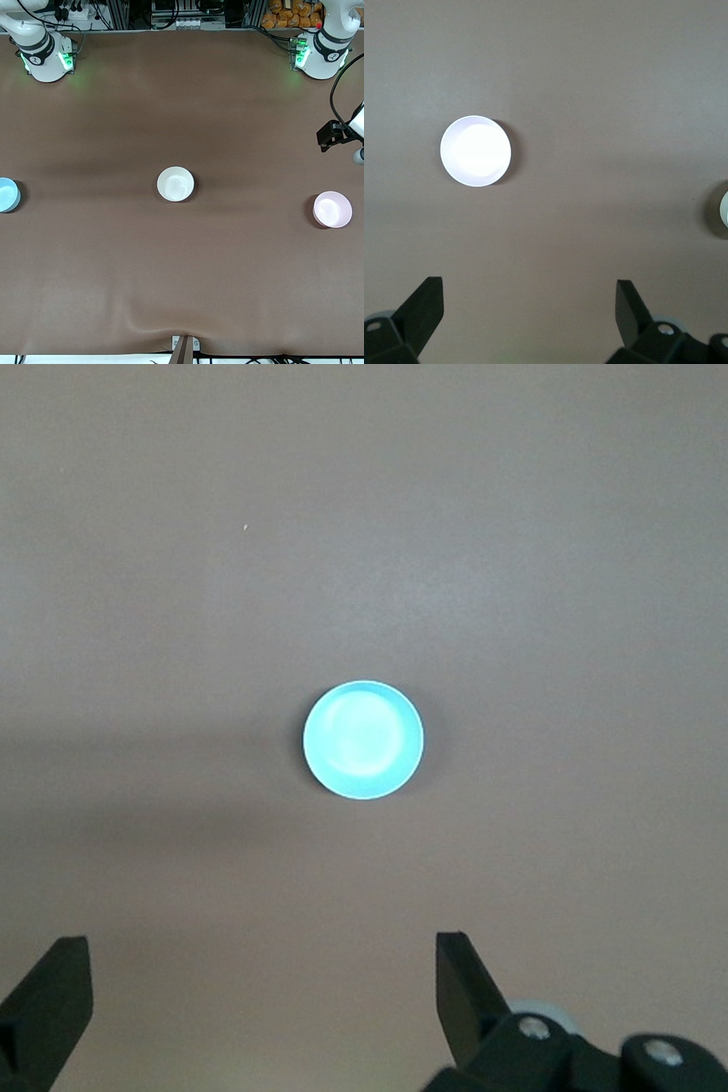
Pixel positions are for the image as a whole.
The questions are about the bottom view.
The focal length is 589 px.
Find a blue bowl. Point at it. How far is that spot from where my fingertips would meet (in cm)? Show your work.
Where the fingertips would meet: at (264, 944), depth ≈ 16.4 cm
Blue bowl: at (363, 739), depth ≈ 62.3 cm
Forward = object depth - fingertip depth = 62.3 - 16.4 = 45.9 cm
Right of the fingertips ≈ 7.5 cm
Down from the fingertips ≈ -5.0 cm
Straight-line distance = sqrt(forward^2 + right^2 + down^2) = sqrt(45.9^2 + 7.5^2 + (-5.0)^2) = 46.8 cm
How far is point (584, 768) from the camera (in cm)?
62.8
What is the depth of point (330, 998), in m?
0.671
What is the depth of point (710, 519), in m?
0.591
